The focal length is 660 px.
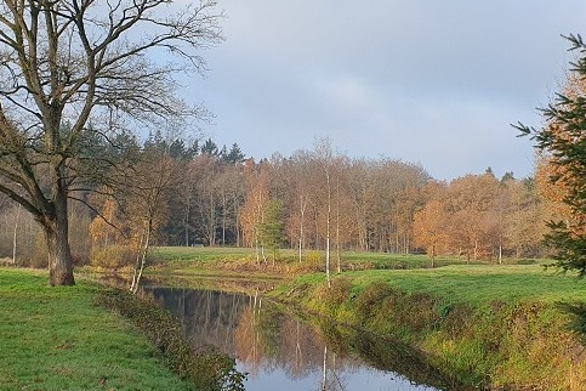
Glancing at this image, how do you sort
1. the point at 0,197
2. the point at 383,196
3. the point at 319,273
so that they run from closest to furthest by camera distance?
the point at 319,273
the point at 0,197
the point at 383,196

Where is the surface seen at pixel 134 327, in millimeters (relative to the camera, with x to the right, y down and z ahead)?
(-4291, 3573, 18375)

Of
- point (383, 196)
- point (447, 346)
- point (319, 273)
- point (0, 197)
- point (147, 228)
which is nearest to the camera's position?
point (447, 346)

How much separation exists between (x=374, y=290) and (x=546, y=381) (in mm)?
13846

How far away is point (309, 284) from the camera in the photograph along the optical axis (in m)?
41.6

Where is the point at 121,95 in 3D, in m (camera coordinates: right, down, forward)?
(-6.08, -3.58, 24.03)

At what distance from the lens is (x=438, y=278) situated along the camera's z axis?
33.6 meters

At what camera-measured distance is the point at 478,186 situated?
76.9 meters

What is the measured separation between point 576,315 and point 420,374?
1236cm

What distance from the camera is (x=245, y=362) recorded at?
75.7 feet

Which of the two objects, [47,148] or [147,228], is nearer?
[47,148]

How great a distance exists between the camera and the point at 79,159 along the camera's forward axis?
23.0 m

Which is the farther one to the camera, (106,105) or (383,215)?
(383,215)

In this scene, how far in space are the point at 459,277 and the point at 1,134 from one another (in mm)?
22199

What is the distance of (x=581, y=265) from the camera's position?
9.08 meters

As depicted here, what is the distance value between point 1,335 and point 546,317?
576 inches

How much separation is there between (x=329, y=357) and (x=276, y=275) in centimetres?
2858

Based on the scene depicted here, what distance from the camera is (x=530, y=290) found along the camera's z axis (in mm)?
23867

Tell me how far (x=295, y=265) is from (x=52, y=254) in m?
29.9

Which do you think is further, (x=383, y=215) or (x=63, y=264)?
(x=383, y=215)

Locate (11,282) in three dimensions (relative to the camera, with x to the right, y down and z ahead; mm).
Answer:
(-10587, 3270, 25737)

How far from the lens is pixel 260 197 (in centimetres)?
6183

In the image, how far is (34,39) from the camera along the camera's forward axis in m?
23.2
